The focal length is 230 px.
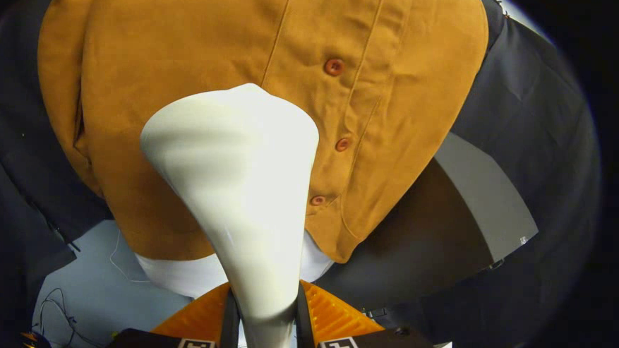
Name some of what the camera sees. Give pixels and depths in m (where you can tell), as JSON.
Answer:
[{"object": "white underlayer", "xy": [178, 274]}, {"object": "mustard-brown buttoned shirt", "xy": [249, 51], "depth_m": 0.129}, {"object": "grey panel", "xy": [482, 193]}, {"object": "white garment steamer", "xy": [242, 186], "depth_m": 0.105}, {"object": "pale floor", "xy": [94, 284], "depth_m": 0.587}]

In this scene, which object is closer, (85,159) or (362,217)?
(85,159)

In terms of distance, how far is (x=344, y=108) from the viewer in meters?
0.178

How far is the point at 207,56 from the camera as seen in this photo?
12.0cm

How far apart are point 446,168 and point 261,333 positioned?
0.269 metres

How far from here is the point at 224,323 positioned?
0.251 ft

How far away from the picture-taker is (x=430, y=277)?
0.751ft

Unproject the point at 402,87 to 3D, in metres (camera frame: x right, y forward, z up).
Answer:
(0.086, 0.181, 0.088)

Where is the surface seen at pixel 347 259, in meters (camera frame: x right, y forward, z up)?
(0.067, 0.353, -0.158)

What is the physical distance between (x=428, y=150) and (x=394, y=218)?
123 millimetres

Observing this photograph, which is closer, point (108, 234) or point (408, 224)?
point (408, 224)

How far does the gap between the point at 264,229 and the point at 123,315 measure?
1153 millimetres

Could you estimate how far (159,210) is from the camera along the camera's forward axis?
0.177 m

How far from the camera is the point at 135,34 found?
0.086m

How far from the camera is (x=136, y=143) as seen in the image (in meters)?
0.135

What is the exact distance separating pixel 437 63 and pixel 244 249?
23.6 centimetres

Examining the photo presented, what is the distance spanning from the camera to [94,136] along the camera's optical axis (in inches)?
4.62

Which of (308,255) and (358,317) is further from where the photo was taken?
(308,255)
